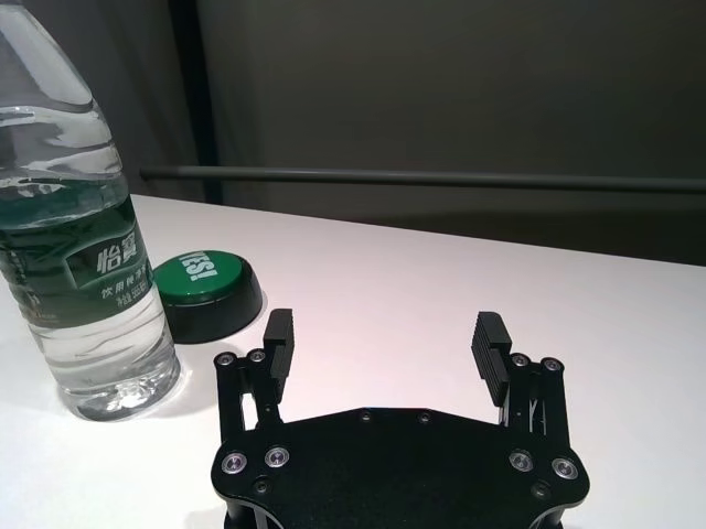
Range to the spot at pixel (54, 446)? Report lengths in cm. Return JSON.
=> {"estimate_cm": 21.6}
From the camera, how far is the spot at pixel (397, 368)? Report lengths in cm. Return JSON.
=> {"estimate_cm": 26.6}
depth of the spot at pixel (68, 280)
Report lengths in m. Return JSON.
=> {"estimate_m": 0.195}
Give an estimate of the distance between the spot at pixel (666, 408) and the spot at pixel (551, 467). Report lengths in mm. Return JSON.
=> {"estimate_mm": 191}
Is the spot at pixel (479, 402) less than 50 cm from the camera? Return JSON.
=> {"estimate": true}
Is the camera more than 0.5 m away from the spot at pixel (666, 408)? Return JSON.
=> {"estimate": false}
